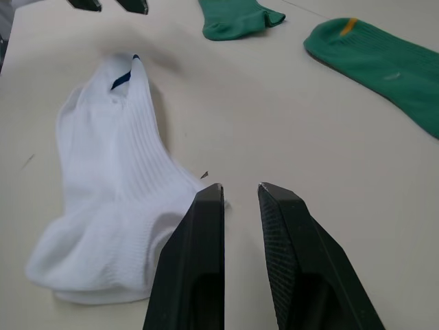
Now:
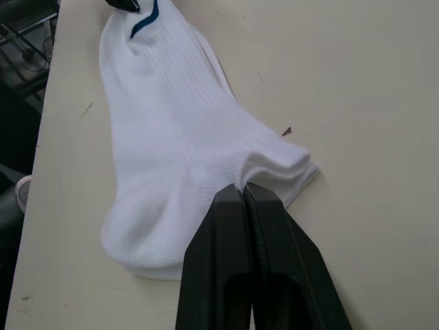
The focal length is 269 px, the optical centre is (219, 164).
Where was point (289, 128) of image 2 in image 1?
[207, 172]
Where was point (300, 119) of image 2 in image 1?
[215, 165]
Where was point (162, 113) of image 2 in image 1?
[102, 163]
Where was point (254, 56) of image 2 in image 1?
[181, 116]
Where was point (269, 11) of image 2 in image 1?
[193, 82]
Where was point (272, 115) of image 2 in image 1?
[194, 162]
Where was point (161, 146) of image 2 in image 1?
[101, 190]
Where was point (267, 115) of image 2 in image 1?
[189, 163]
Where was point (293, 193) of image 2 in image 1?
hidden
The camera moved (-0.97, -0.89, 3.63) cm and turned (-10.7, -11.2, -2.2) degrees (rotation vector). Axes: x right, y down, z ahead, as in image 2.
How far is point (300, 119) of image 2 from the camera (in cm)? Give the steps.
Match in image 1: (215, 165)
Lens distortion: small
Corrected for the turn = (215, 165) rotated by (10.7, 11.2, 2.2) degrees = (270, 115)
Shift in x = 270 - 300 = -30 px
Pixels from centre = 270 - 219 = 51 px
Depth = (focal length · move right - pixels from centre · move ahead) / shift = (269 · (-0.97) - 51 · 3.63) / (-30) = (-260.93 - 185.13) / (-30) = -446.06 / (-30) = 14.9 cm
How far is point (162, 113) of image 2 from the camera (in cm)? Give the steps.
Match in image 1: (102, 163)
Lens distortion: small
Corrected for the turn = (102, 163) rotated by (10.7, 11.2, 2.2) degrees = (160, 110)
Shift in y = 110 - 113 = -3 px, too small to triangulate
Depth ≈ 16.2 cm
